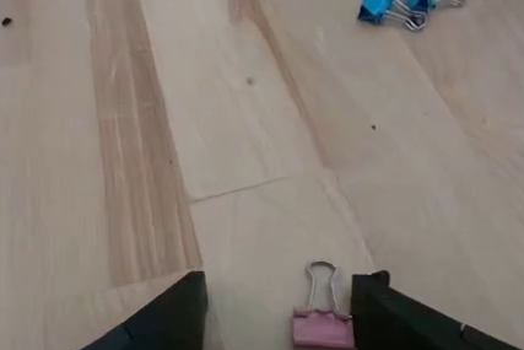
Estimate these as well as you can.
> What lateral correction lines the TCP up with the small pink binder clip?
right 1.2 cm
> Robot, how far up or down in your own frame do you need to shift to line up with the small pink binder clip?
down 0.8 cm
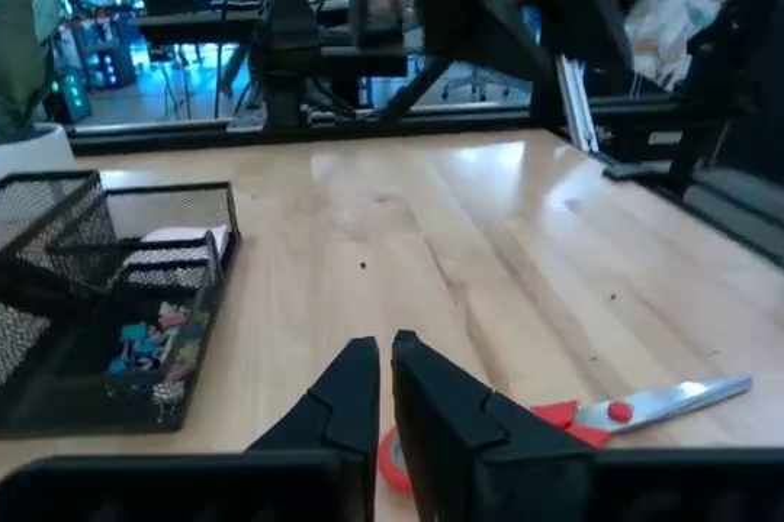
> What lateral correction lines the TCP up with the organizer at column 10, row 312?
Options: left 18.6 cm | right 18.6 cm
left 18.6 cm
